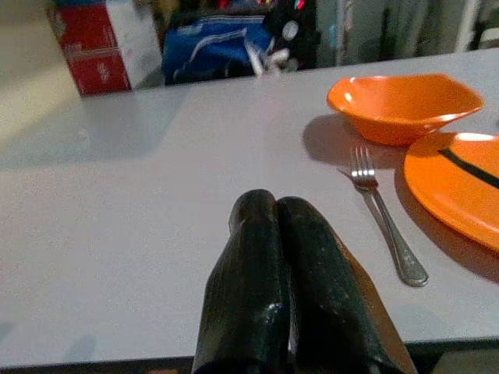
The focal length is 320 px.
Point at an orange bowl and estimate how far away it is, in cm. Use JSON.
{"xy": [394, 111], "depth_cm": 43.6}
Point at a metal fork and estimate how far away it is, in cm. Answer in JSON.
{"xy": [413, 274], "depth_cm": 22.7}
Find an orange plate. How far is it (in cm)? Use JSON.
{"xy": [454, 195], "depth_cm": 29.0}
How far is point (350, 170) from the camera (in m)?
0.350
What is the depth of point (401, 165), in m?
0.346
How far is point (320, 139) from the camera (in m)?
0.419
